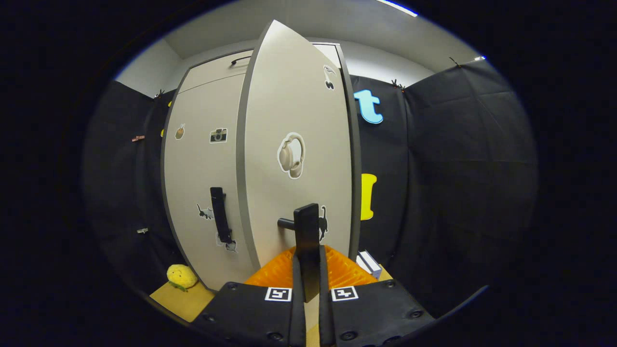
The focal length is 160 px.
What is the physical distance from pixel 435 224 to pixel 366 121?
29.99 inches

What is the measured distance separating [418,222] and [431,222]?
95 millimetres

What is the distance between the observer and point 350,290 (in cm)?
6.0

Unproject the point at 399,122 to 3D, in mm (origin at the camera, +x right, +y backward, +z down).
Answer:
(513, -723, -355)

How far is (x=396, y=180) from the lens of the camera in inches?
28.83

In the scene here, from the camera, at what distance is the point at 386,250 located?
74.5 centimetres

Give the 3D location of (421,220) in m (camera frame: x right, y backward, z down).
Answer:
(0.673, -0.713, 0.298)

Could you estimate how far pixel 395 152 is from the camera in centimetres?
72.7

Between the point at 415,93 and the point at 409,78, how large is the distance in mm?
178

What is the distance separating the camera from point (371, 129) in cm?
72.1

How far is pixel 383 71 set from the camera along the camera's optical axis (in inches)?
28.74

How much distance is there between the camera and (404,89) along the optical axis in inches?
28.45

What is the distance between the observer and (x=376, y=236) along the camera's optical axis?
743 millimetres

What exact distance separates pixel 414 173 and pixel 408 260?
659 mm

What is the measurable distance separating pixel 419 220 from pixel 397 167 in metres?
0.400

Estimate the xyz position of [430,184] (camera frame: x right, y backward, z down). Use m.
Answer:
(0.692, -0.681, 0.049)

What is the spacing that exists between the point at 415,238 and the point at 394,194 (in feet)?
1.267

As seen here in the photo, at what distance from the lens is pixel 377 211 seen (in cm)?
73.7
